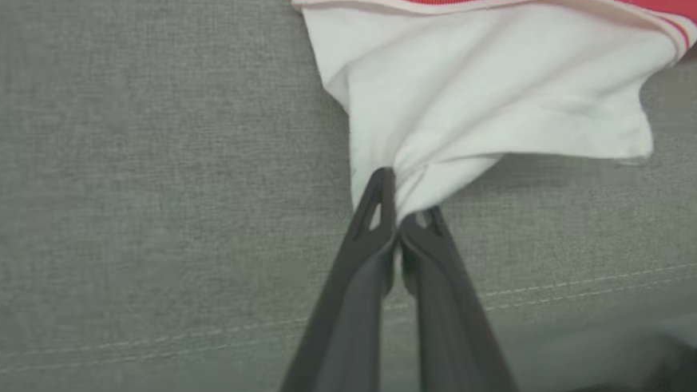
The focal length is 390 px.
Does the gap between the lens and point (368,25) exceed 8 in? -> no
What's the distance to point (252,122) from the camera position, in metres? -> 0.153 m
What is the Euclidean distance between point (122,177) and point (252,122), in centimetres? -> 5.2 cm
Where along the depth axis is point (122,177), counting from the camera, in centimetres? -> 15.2 cm
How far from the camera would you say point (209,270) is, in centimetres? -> 15.4 cm
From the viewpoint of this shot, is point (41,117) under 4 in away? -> no
